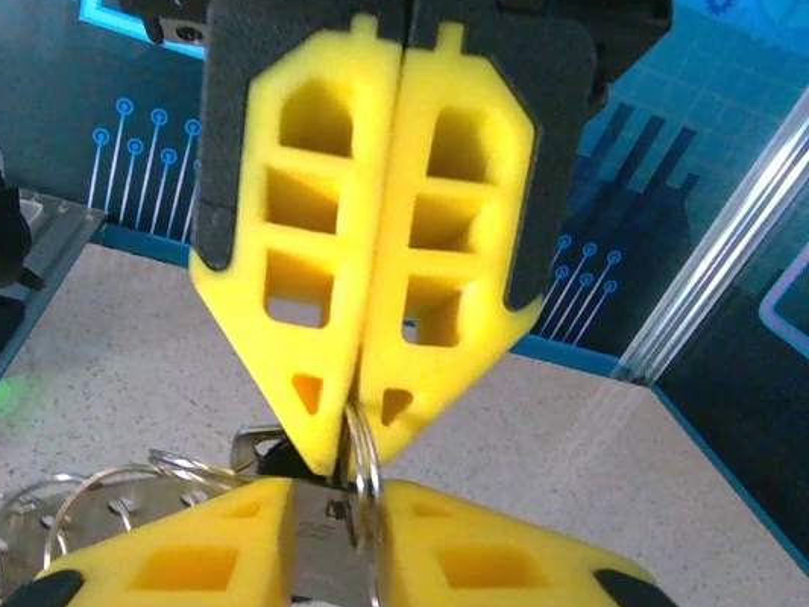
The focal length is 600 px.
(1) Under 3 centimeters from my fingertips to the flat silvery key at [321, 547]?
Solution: Yes
